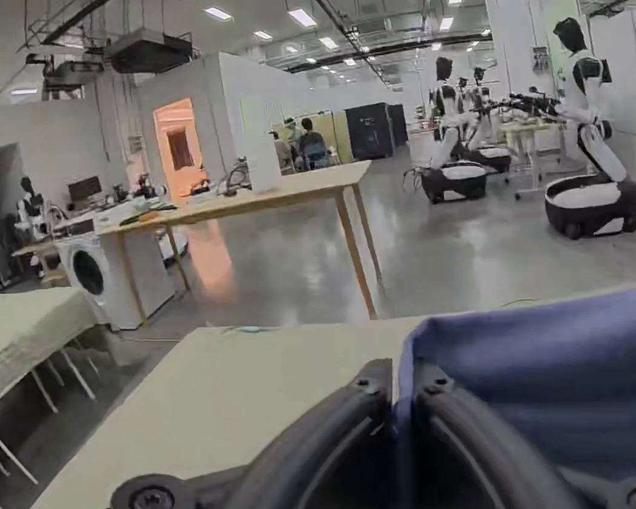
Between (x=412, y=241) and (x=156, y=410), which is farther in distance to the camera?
(x=412, y=241)

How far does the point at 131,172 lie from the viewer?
6851 millimetres

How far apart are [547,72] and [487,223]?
346.7 centimetres

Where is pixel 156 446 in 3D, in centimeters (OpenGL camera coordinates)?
(-38.7, -43.6, -67.8)

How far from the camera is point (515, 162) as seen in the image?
4077 millimetres

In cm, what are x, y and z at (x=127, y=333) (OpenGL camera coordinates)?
(-141.8, -59.5, -231.9)

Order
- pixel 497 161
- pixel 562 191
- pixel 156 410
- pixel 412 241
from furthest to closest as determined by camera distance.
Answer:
pixel 497 161 → pixel 412 241 → pixel 562 191 → pixel 156 410

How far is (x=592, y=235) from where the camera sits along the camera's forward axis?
1.842 meters

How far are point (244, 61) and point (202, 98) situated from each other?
1.354 meters

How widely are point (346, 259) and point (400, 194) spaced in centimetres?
197.5

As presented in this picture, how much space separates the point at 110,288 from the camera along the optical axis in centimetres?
224.4

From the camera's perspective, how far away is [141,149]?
7.050m

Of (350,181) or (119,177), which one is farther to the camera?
(119,177)

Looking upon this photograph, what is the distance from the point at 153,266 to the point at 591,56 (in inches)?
136.29

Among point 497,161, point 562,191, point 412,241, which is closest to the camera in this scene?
point 562,191

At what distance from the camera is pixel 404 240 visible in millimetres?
2846

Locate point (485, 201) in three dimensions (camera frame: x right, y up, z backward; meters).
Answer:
(1.710, 0.530, -3.212)

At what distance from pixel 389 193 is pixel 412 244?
2024 mm

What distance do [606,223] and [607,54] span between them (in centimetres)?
212.0

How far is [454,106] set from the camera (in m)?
3.041

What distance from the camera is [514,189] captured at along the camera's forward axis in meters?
3.349

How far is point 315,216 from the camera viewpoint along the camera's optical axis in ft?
14.658

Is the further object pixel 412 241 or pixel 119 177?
pixel 119 177
